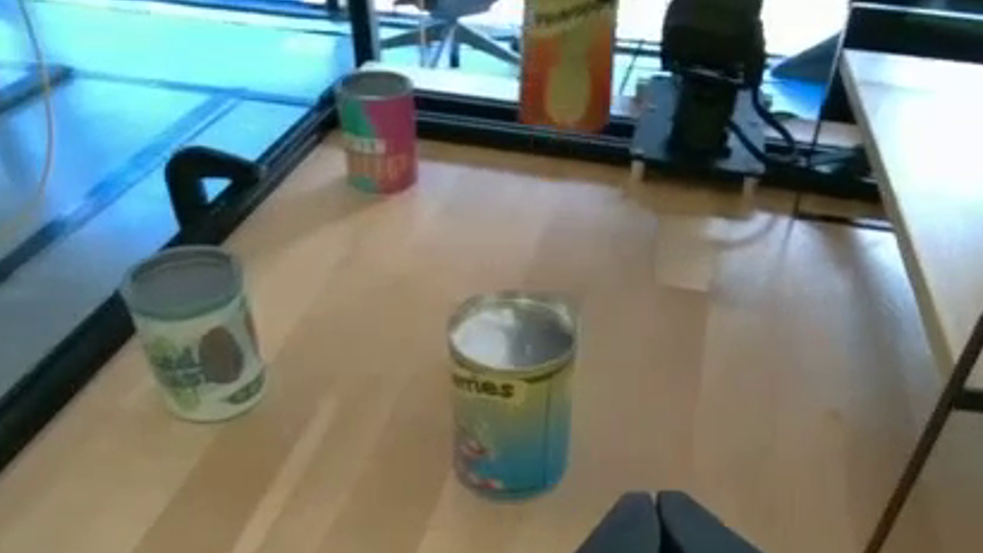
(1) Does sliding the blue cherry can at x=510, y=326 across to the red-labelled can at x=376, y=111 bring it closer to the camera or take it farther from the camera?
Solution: Farther
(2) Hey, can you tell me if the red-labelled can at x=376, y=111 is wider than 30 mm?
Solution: Yes
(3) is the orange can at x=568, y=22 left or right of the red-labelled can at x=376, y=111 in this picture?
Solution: Right
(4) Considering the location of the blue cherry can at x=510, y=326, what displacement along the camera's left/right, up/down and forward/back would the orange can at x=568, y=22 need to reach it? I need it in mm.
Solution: 26 mm to the left, then 273 mm down, then 239 mm back
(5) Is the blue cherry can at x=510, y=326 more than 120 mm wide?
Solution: No
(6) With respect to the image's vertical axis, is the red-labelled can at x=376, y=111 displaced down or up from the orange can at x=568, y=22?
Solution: Down
